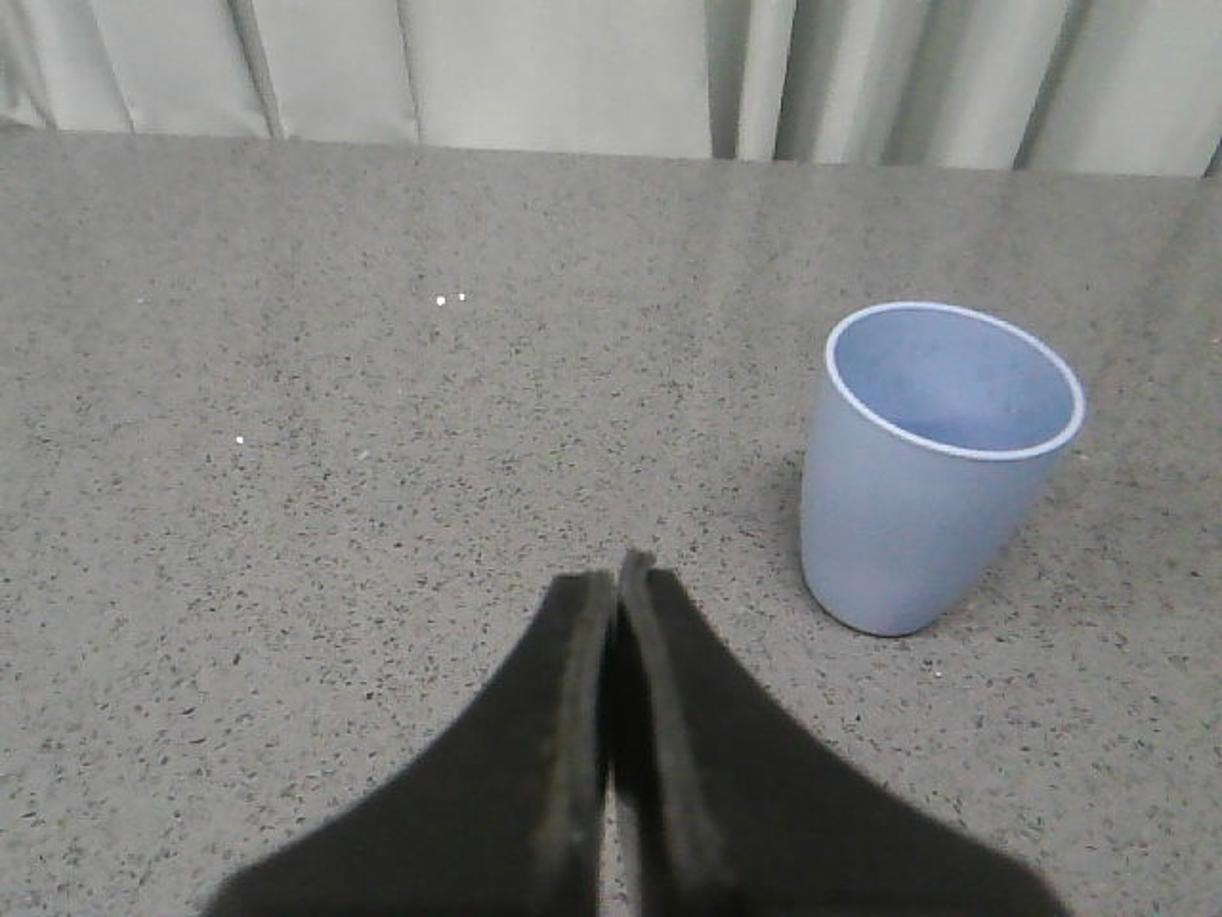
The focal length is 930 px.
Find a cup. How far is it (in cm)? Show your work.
Position in the image: (948, 411)
Opposite edges: (817, 598), (995, 318)
Apparent span = sqrt((995 - 817)^2 + (598 - 318)^2) = 332 px
True span: about 11.7 cm
Distance from the camera = focal length * true span / apparent span = 930 * 11.7 / 332 = 32.8 cm
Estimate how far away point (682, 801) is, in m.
0.07
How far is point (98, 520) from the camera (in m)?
0.36
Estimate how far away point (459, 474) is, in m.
0.39
